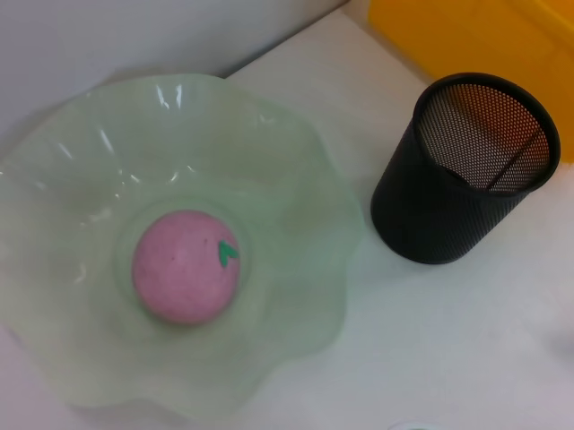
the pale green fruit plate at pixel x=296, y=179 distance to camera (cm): 37.0
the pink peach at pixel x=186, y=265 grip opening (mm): 63
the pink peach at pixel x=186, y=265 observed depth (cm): 30.5
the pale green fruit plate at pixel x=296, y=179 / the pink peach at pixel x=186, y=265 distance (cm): 10.5
